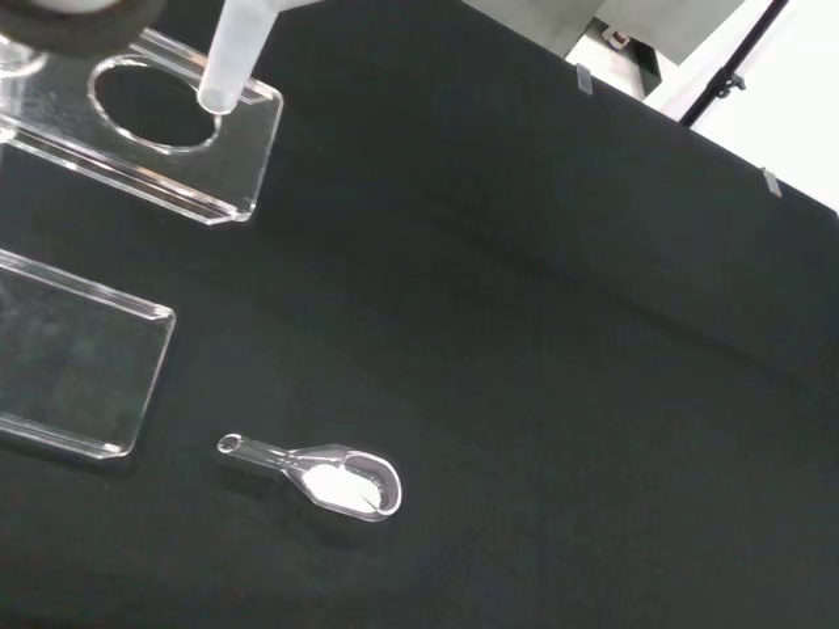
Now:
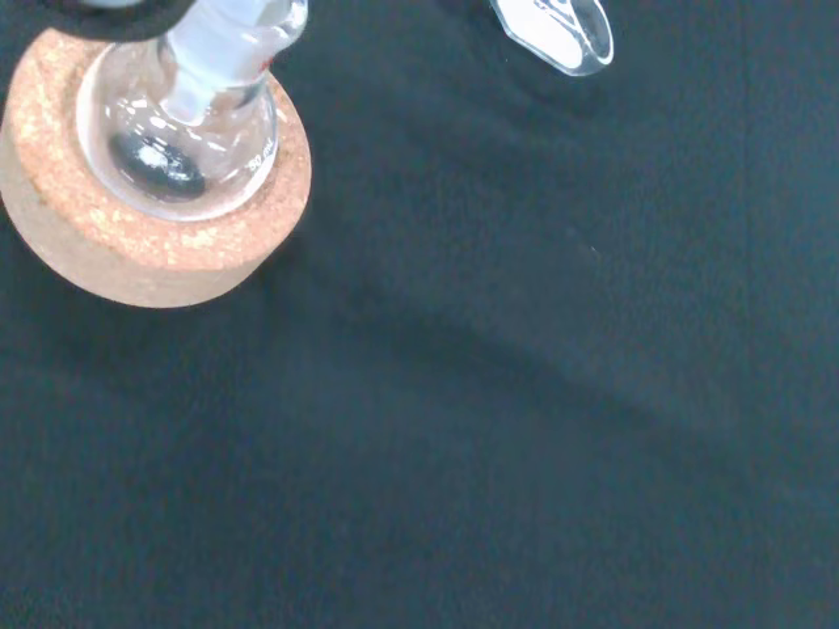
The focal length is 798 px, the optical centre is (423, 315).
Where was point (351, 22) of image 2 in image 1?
[174, 543]
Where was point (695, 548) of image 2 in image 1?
out of view
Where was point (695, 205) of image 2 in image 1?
[490, 604]
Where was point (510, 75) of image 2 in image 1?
[315, 538]
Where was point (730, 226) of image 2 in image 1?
[525, 613]
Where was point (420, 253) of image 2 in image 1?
out of view
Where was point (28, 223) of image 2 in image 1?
out of view
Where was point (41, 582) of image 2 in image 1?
out of view
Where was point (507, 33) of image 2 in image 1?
[314, 502]
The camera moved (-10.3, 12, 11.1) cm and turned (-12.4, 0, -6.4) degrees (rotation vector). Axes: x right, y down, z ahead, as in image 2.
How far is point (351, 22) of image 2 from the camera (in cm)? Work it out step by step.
Same point in image 1: (174, 543)
Lens distortion: small
Without the rotation = (174, 543) rotated by (12.4, 0, 6.4) degrees = (169, 337)
Disparity in y = 337 - 22 = 315 px
Pixels from centre = 337 - 315 = 22 px
Depth = (focal length × move down - pixels from centre × move ahead) / disparity = (798 × 12 - 22 × 11.1) / 315 = (9576 - 244.2) / 315 = 9331.8 / 315 = 29.6 cm
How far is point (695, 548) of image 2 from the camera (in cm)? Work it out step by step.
Same point in image 1: out of view, so can't triangulate
Estimated depth ≈ 31.0 cm
